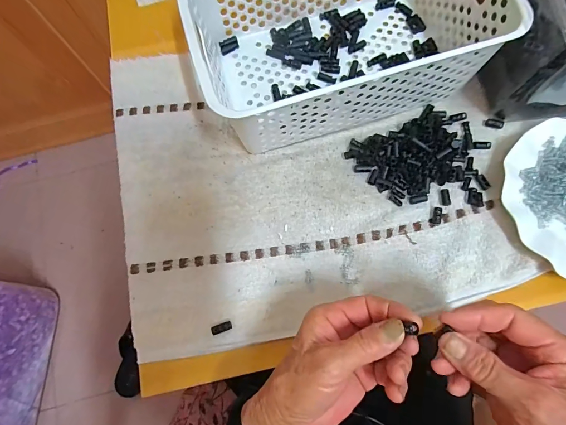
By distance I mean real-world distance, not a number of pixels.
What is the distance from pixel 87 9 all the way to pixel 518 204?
742 mm

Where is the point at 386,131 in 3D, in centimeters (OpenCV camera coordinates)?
(12.6, -9.8, 40.1)

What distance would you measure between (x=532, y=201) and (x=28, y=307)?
95.6 centimetres

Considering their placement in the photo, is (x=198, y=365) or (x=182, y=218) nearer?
(x=198, y=365)

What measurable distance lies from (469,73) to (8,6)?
773 millimetres

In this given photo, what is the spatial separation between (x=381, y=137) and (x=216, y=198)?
20.7cm

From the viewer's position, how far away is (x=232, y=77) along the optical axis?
1.382 feet

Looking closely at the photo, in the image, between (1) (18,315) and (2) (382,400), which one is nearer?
(2) (382,400)

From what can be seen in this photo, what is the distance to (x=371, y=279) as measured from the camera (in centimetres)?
35.5

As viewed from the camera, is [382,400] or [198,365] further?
[382,400]

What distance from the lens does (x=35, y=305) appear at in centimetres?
75.4

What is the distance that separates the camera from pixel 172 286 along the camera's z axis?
1.201 feet

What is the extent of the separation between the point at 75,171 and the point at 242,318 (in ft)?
2.62

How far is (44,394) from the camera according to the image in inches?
30.47

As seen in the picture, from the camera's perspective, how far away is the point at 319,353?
0.24 m

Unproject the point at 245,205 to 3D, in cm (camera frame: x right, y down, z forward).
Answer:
(-4.4, -0.8, 38.7)

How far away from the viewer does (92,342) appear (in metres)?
0.86

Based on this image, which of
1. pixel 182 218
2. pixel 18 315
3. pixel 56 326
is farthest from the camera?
pixel 56 326

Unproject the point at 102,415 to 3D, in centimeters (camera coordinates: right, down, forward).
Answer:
(-42.5, 47.6, 77.7)

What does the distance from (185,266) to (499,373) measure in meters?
0.30

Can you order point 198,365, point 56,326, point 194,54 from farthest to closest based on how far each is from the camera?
point 56,326 → point 198,365 → point 194,54

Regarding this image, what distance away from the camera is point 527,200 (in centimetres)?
36.3

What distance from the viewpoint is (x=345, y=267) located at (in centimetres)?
36.1
